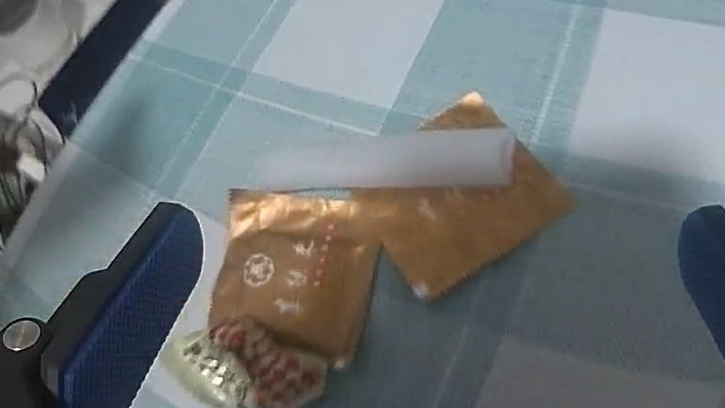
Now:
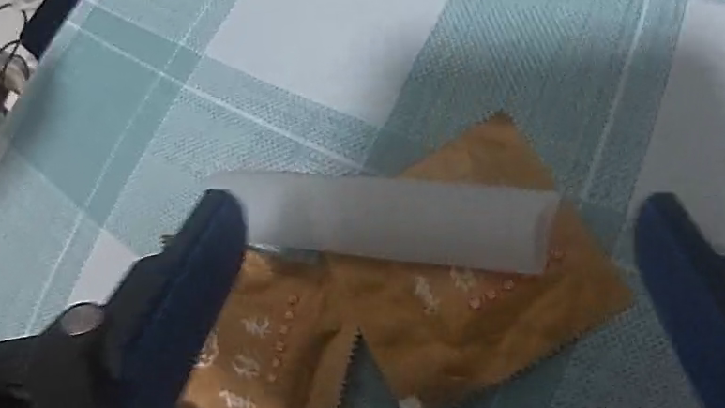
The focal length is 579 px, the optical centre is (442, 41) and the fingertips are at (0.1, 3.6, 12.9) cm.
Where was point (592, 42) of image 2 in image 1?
[536, 43]
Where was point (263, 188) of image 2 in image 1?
[302, 155]
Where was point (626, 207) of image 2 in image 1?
[566, 146]
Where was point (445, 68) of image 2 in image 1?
[433, 67]
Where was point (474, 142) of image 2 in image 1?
[456, 112]
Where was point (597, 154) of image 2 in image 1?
[542, 113]
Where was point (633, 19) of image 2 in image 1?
[565, 26]
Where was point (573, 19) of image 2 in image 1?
[522, 29]
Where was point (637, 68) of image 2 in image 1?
[568, 57]
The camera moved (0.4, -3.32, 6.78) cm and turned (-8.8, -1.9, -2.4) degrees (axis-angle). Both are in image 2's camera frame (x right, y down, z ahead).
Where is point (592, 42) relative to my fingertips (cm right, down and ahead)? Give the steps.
Match in image 1: (536, 43)
Lens distortion: small
Corrected for the turn = (536, 43) rotated by (8.8, 1.9, 2.4) degrees = (559, -42)
Shift in y = -42 - 42 = -84 px
Pixels from centre = -42 - 41 = -83 px
Depth = (focal length × move down - pixels from centre × move ahead) / shift = (579 × (-3.32) - (-83) × 6.78) / (-84) = (-1922.28 - (-562.74)) / (-84) = -1359.54 / (-84) = 16.2 cm
Right of the camera = (x - centre x) × depth / focal length = (592 - 442) × 16.2 / 579 = 4.2 cm
Down from the camera = (y - centre y) × depth / focal length = (42 - 41) × 16.2 / 579 = 0.0 cm
From the fingertips = (right, down, depth) - fingertips = (4.2, 0.0, 16.2) - (0.1, 3.6, 12.9) = (4.1, -3.6, 3.3) cm
If I closed now, would that point be between the fingertips? no
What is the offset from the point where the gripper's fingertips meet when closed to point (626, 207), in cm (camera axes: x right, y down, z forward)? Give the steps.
Match in image 1: (566, 146)
Lens distortion: significant, but it mostly cancels in the depth
Corrected for the turn = (566, 146) rotated by (8.8, 1.9, 2.4) degrees = (581, 62)
Shift in y = 62 - 207 = -145 px
Pixels from centre = 62 - 41 = 21 px
Depth = (focal length × move down - pixels from centre × move ahead) / shift = (579 × (-3.32) - 21 × 6.78) / (-145) = (-1922.28 - 142.38) / (-145) = -2064.66 / (-145) = 14.2 cm
Right of the camera ≈ 4.8 cm
Down from the camera ≈ 4.4 cm
From the fingertips = (right, down, depth) - fingertips = (4.8, 4.4, 14.2) - (0.1, 3.6, 12.9) = (4.7, 0.8, 1.3) cm
If I closed now, would that point be between the fingertips? maybe
